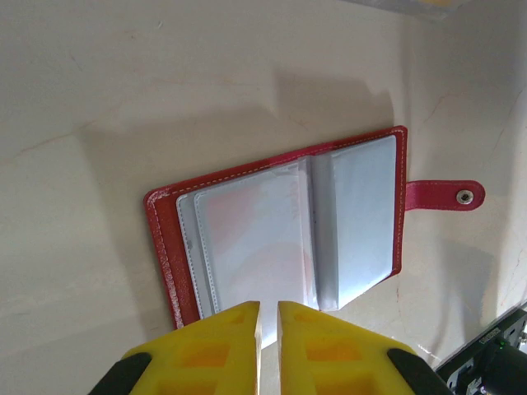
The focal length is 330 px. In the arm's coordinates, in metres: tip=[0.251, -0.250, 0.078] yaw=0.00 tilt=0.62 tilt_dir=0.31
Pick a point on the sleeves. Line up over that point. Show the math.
Sleeves: pixel (255, 239)
Going straight down, the gripper lands at: (196, 252)
Error right in the image ≈ 0.029 m
Error up in the image ≈ 0.000 m
Image right, in the arm's axes = (cos(yaw), sin(yaw)) = (cos(0.00), sin(0.00)) = (1.000, 0.000)
Image up, in the arm's axes = (-sin(yaw), cos(yaw)) = (0.000, 1.000)
Move = error right * image right + error up * image up = 0.029 * (1.000, 0.000) + 0.000 * (0.000, 1.000) = (0.029, 0.000) m
Goal = tip + move = (0.251, -0.250) + (0.029, 0.000) = (0.280, -0.250) m
Length of the move = sqrt(0.029^2 + 0.000^2) = 0.029 m
Lined up already (within 0.02 m)? 0.029 >= 0.02, so no
